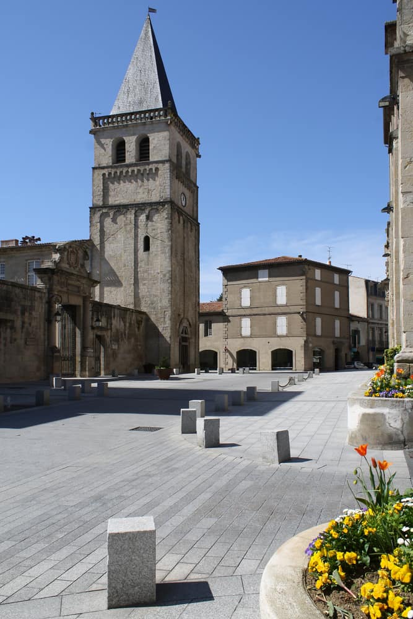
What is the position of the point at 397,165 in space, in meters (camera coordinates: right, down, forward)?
(4.70, -3.54, 13.05)

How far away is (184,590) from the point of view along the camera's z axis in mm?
3424

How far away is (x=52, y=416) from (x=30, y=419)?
747mm

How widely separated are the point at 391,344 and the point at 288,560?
14903 millimetres

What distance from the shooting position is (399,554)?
8.34ft

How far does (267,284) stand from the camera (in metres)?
46.6

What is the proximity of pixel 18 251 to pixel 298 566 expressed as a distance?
34328 mm

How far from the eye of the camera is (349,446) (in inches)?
318

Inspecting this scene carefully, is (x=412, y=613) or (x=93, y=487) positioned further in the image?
(x=93, y=487)

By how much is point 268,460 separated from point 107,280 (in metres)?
34.6

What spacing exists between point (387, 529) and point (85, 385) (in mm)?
17879

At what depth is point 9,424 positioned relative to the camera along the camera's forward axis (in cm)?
1106

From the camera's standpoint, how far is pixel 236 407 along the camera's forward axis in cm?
1447

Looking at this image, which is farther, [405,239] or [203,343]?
[203,343]

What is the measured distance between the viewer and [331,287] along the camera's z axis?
4894 centimetres

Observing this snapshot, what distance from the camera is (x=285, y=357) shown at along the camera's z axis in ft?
166

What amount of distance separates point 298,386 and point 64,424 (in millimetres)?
14179

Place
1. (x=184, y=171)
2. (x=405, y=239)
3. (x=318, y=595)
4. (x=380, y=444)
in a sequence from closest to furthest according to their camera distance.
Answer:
(x=318, y=595) < (x=380, y=444) < (x=405, y=239) < (x=184, y=171)

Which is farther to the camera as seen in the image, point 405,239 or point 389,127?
point 389,127

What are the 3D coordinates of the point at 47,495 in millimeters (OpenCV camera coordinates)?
(-1691, 1985, 5652)

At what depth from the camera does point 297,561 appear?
9.29ft

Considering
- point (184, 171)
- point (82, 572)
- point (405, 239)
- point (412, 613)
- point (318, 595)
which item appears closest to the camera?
point (412, 613)

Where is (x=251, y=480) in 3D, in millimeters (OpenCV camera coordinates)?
(528, 2021, 6277)
